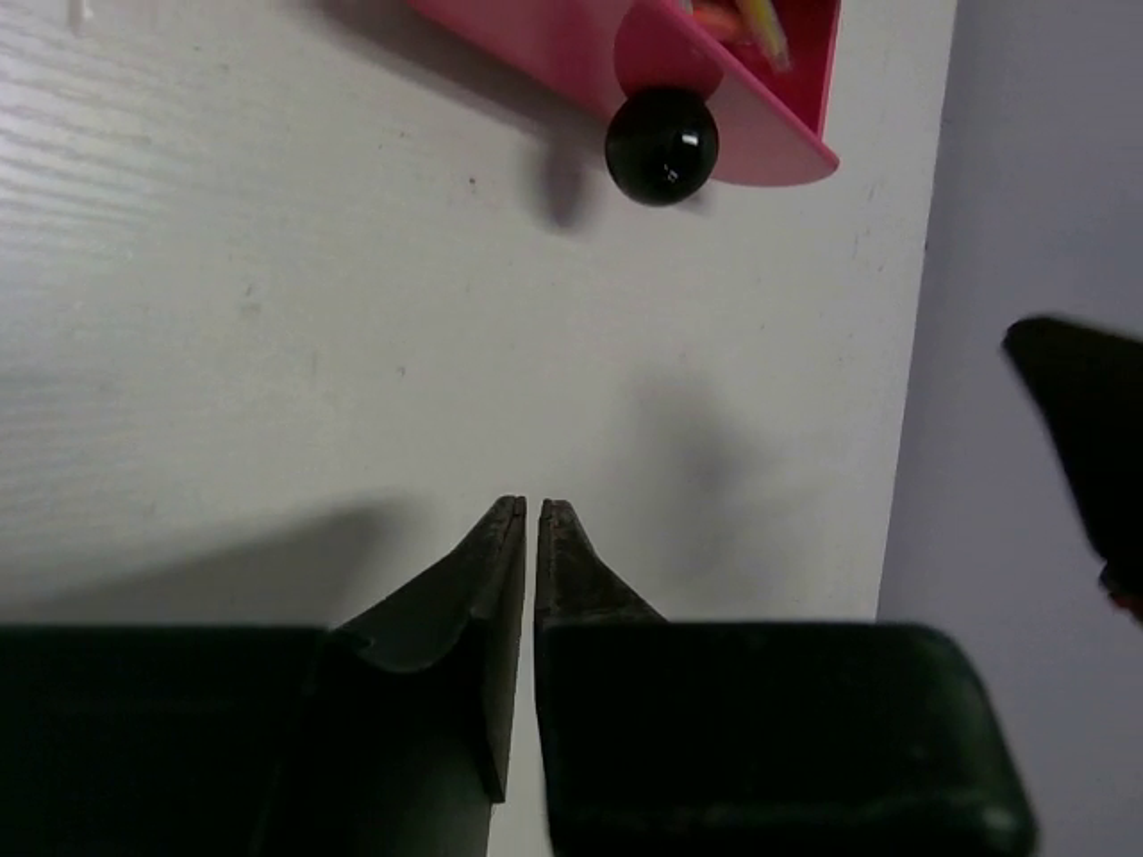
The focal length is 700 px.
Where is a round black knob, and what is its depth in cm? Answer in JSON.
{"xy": [665, 133], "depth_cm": 18.3}
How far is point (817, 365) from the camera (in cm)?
41.4
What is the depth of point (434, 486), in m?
0.191
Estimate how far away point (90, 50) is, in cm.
11.6
